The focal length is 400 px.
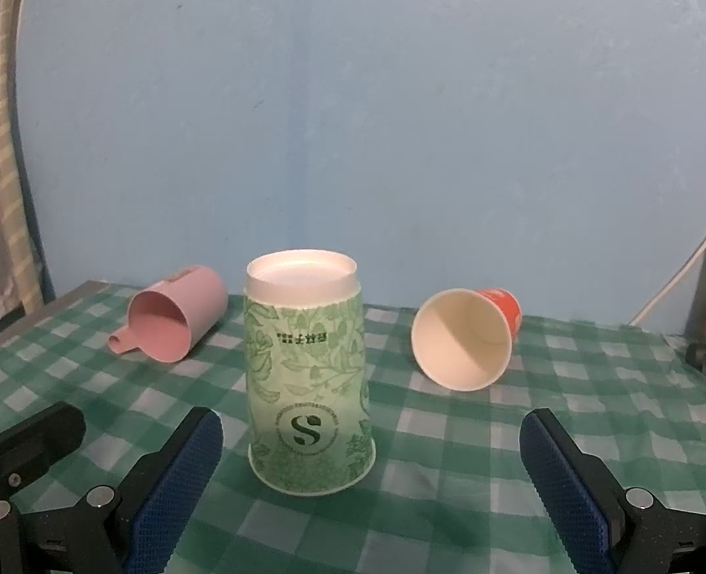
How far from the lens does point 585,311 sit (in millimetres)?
430

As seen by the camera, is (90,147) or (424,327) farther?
(90,147)

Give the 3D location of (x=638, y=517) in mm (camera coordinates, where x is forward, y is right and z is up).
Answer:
(55, 55, -45)

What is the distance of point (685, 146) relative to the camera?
33.2cm

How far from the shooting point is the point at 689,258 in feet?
1.228

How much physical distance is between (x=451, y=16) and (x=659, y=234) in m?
0.343

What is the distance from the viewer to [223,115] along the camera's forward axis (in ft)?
1.420

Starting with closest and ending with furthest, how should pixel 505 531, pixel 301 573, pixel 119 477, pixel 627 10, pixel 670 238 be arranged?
1. pixel 301 573
2. pixel 505 531
3. pixel 119 477
4. pixel 627 10
5. pixel 670 238

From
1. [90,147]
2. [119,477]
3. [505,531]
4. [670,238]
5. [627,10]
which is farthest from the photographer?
[90,147]

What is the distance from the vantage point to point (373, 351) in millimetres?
383

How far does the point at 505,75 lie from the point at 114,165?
50.9cm

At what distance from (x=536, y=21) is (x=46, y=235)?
2.560 ft

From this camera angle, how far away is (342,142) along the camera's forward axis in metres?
0.420

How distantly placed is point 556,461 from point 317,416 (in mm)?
142

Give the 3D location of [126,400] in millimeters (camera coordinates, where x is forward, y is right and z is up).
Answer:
(289, -189, -91)

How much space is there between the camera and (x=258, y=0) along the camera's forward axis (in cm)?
37.6

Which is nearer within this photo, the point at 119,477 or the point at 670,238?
the point at 119,477

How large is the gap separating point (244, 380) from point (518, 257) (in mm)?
315

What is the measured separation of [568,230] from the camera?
0.404 meters

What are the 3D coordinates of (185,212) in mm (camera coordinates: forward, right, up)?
(484, -216, 97)

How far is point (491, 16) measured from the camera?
33.9 cm

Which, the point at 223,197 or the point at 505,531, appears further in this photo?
the point at 223,197

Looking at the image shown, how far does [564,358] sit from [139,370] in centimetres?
41.5
